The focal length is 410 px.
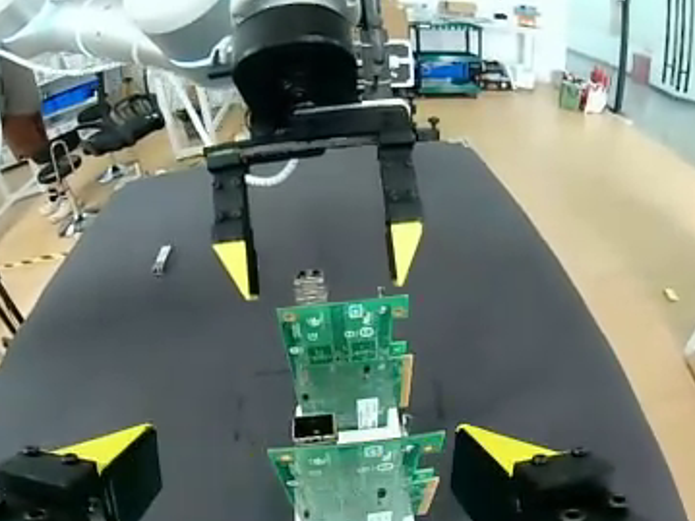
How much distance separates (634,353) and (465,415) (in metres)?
1.257

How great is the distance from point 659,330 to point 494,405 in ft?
4.605

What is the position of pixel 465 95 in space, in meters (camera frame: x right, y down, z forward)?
(1.111, -1.545, 3.504)

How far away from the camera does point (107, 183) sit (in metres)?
2.749

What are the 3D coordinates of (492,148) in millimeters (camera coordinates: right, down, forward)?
(953, -744, 2503)

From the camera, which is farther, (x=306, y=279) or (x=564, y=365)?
(x=564, y=365)

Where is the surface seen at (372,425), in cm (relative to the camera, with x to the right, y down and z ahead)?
(1.8, 11.2, 26.4)

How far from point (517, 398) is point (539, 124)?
10.280 ft

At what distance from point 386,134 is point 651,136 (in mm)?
3816

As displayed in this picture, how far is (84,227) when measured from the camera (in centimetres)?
225.9

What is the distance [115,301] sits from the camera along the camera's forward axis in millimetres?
441

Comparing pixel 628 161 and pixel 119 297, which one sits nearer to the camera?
pixel 119 297

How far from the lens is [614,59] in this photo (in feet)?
10.197

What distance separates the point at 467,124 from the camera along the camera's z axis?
2882mm

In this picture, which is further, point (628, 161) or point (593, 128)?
point (593, 128)

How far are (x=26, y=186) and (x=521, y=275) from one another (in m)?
4.214

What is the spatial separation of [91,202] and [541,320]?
300.9 cm

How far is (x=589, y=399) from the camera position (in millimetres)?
287

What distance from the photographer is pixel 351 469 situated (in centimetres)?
14.5

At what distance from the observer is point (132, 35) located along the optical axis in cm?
36.4

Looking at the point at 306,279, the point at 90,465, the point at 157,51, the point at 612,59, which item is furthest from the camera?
the point at 612,59

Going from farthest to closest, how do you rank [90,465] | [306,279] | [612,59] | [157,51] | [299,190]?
[612,59] > [299,190] > [157,51] > [306,279] > [90,465]

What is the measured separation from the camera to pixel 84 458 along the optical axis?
2.61 inches
